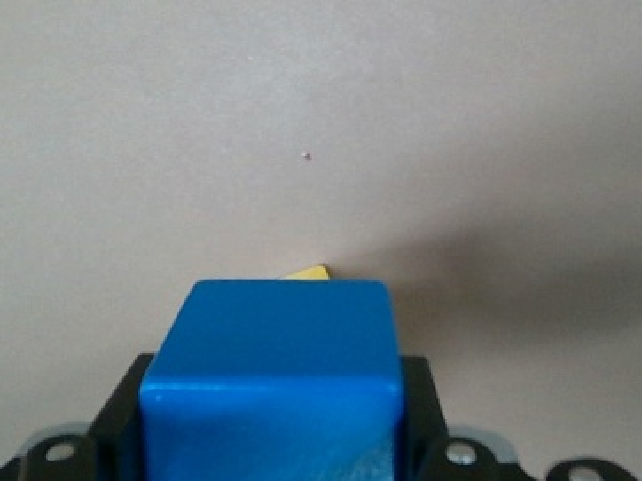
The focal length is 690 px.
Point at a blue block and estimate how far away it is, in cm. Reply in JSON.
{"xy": [274, 398], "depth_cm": 12.5}
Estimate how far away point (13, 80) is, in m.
0.326
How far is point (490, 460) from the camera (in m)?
0.113
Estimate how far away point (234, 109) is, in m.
0.308
